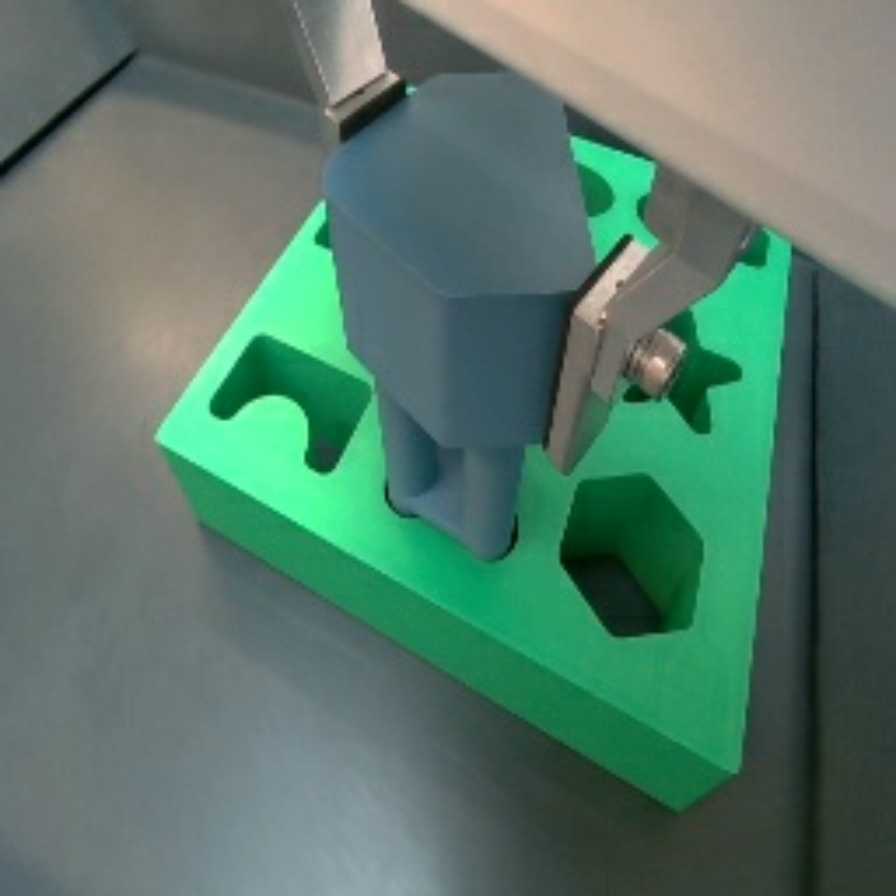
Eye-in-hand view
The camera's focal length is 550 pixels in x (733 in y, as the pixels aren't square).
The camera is 23.0 cm above the table.
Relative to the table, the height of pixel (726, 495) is 5.0 cm.
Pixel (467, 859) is 0.0 cm above the table.
